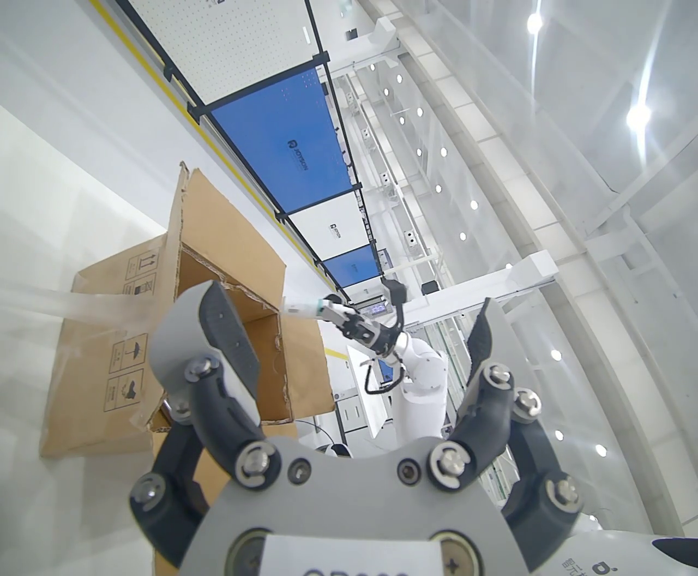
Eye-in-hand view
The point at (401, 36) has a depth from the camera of 564 centimetres.
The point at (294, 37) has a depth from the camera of 175 centimetres.
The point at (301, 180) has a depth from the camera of 285 centimetres.
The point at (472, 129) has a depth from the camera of 490 centimetres.
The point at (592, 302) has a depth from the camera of 376 centimetres.
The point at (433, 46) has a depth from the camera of 537 centimetres.
